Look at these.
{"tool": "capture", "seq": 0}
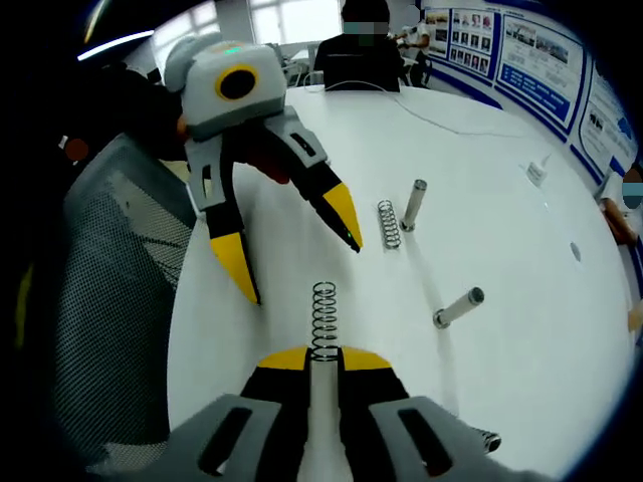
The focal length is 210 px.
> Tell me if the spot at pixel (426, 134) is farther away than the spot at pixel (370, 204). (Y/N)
Y
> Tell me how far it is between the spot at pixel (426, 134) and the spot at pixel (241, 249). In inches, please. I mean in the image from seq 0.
about 14.7 inches
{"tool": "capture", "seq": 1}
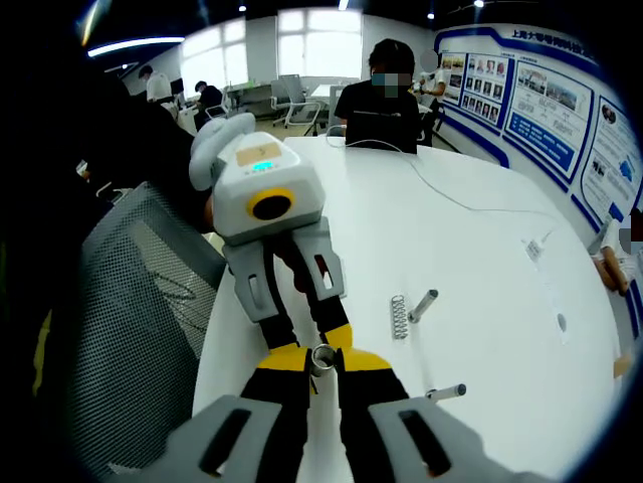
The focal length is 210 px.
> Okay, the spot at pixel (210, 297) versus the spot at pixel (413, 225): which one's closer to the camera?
the spot at pixel (210, 297)
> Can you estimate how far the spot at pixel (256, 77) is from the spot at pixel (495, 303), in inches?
about 188.1 inches
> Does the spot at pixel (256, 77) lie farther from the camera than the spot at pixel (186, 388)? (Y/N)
Y
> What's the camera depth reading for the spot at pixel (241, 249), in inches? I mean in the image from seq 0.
about 4.9 inches
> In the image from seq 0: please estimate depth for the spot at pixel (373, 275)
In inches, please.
about 7.1 inches
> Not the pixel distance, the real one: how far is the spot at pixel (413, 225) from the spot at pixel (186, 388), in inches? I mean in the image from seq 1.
about 16.7 inches
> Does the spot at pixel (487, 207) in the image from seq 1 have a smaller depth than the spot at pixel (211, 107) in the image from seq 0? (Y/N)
N
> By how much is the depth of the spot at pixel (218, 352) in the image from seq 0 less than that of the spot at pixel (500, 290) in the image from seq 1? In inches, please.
3.8 inches
